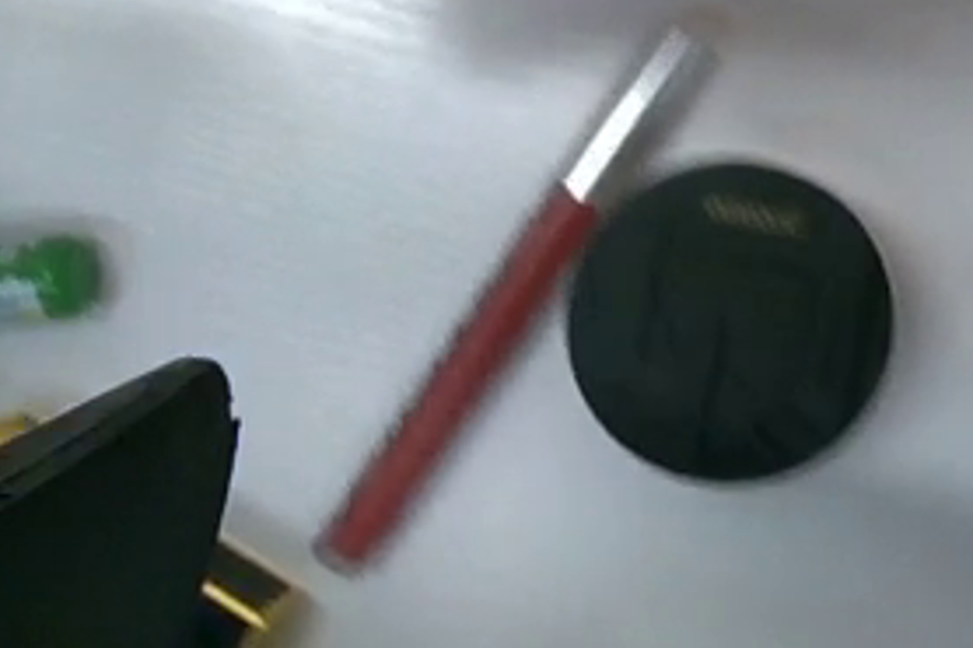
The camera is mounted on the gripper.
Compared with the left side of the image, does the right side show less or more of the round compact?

More.

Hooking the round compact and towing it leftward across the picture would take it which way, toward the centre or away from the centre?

Toward the centre.

